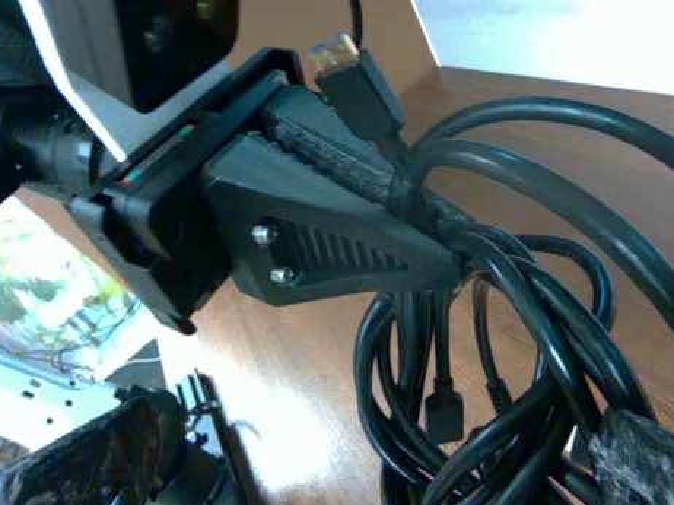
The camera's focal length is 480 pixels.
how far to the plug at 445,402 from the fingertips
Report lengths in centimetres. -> 8.1 centimetres
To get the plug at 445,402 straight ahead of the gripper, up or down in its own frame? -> down
